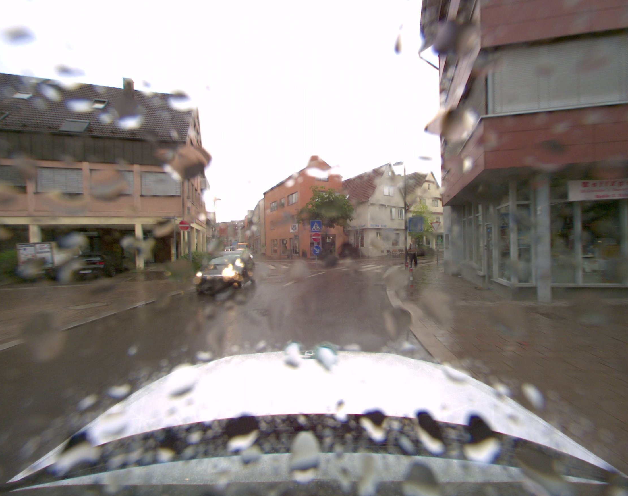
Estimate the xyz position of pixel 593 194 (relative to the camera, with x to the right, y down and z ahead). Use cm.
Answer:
(676, -129, 682)

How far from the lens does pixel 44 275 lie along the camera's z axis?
14338 millimetres

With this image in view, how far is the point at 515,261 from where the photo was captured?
7405mm

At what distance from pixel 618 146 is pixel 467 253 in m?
6.23

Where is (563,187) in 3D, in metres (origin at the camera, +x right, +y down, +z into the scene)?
(6.45, -1.56, 7.26)

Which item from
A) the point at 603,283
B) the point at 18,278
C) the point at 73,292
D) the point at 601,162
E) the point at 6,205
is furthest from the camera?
the point at 6,205

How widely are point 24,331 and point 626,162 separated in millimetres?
13798

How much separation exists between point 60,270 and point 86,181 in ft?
18.2

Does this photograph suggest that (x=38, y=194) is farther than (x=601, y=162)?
Yes

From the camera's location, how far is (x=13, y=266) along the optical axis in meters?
14.1

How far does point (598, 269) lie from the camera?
288 inches

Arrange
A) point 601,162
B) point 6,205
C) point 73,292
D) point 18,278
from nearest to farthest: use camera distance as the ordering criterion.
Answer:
1. point 601,162
2. point 73,292
3. point 18,278
4. point 6,205

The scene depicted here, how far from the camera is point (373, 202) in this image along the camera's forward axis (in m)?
33.2

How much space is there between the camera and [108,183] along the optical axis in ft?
55.7

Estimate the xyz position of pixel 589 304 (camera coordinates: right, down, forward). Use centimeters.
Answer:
(662, 135, 677)

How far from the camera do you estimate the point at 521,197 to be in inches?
297

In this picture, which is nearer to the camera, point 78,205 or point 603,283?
point 603,283

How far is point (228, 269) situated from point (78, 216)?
13406mm

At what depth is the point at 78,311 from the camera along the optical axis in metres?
7.35

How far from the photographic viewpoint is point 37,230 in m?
16.0

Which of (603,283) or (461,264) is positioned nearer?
(603,283)

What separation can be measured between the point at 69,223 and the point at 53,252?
2.95 m

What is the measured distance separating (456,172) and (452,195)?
3.53 feet
